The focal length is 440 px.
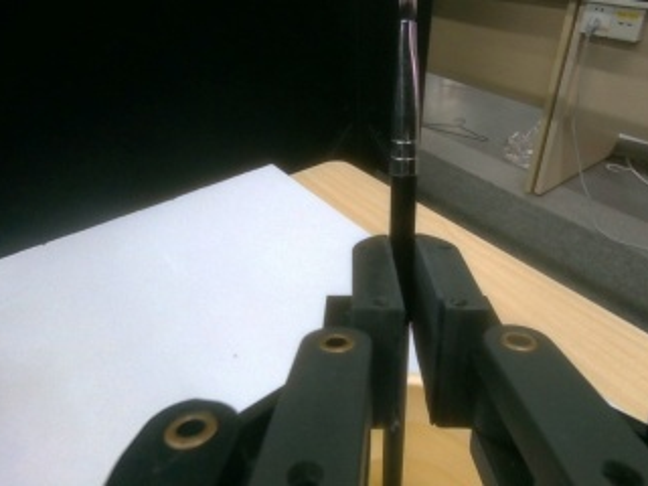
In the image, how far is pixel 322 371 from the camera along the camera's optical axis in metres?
0.063

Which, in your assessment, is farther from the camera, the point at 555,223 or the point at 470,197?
the point at 470,197

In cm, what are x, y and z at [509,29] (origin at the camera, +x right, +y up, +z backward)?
(62.1, 71.5, -141.9)

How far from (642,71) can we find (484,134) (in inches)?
33.82

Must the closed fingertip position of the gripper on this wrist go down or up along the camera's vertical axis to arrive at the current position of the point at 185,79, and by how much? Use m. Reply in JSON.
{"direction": "up", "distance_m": 0.266}

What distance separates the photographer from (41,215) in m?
0.624

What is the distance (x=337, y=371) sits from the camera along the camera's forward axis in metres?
0.063

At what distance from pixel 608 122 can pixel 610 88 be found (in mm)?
107

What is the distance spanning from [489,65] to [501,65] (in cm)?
5.2

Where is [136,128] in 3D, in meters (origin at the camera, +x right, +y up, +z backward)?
(-0.279, 0.172, -0.683)

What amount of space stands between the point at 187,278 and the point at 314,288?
0.109m

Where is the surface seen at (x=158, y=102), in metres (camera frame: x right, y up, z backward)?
(-0.252, 0.217, -0.698)

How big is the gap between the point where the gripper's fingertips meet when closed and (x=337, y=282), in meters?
0.254

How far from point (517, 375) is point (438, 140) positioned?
6.880 feet

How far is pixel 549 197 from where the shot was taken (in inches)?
62.63

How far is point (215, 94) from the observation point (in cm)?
77.1

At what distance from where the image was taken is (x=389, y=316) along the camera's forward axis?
7.7 centimetres

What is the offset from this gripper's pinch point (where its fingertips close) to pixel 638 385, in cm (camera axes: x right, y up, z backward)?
(19.7, -9.1, -17.1)

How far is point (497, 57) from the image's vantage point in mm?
1502

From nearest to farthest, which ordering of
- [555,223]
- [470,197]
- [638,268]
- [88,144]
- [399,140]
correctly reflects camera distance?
[399,140] → [88,144] → [638,268] → [555,223] → [470,197]

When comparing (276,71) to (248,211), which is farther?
(276,71)

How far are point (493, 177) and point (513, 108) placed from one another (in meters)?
0.561

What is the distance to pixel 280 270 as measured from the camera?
382mm

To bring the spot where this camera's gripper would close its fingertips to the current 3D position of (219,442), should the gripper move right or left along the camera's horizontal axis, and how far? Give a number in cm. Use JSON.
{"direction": "left", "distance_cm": 3.1}

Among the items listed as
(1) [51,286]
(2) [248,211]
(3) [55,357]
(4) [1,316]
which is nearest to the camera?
(3) [55,357]

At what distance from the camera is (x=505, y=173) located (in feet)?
5.758
